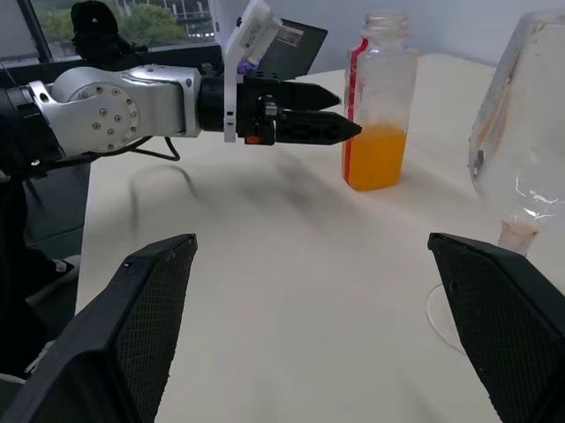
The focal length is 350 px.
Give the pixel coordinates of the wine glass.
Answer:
(525, 150)

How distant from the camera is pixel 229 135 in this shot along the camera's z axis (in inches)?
12.06

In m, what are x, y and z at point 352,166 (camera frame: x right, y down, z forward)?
(0.072, -0.044, 0.335)

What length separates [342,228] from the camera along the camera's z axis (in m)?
0.300

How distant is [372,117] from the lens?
306 mm

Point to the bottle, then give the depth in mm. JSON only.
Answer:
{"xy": [380, 115], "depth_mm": 304}

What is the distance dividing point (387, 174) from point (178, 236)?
280 millimetres

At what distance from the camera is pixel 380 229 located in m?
0.296

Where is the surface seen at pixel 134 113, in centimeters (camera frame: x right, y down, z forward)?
(-11.8, -8.1, 28.5)

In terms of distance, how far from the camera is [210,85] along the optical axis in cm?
29.9

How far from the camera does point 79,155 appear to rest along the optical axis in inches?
11.38

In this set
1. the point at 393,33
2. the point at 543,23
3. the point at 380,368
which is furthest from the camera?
the point at 393,33

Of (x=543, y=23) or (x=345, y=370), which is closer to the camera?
(x=543, y=23)

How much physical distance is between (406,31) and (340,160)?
0.513 ft

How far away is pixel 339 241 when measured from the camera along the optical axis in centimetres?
28.7

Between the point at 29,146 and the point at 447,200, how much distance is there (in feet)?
1.168

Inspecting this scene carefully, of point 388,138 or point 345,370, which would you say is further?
point 388,138

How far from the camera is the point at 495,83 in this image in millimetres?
144

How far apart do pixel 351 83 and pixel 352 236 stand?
0.433 ft
